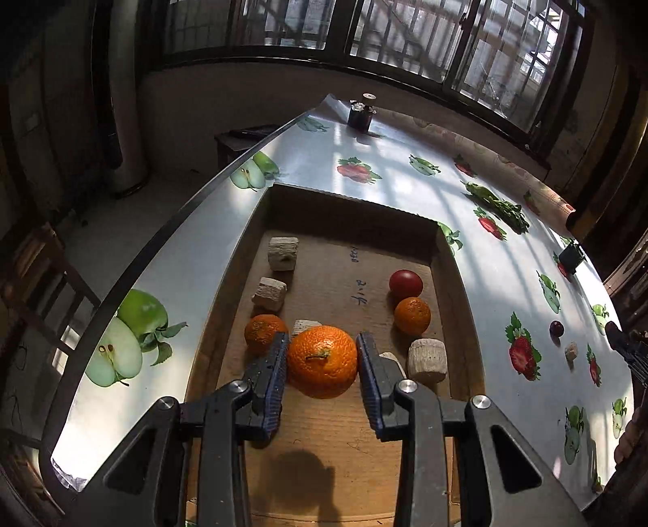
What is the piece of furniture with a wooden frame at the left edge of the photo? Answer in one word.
Chair
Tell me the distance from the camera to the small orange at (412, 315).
~0.192 meters
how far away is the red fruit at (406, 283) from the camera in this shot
~0.215 meters
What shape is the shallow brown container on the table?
Rectangular
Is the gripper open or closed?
The gripper is open, with its jaws apart.
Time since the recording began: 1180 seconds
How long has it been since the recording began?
1180 seconds
